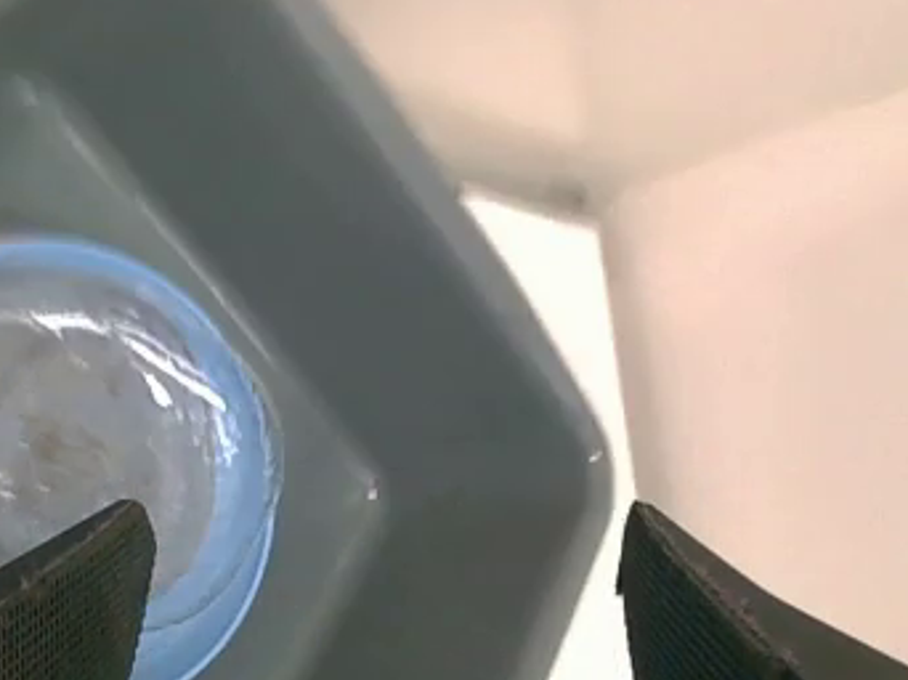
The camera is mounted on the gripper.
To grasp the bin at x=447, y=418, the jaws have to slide right.
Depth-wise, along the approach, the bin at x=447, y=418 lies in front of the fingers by 10.4 inches.
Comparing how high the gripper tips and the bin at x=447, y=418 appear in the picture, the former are lower.
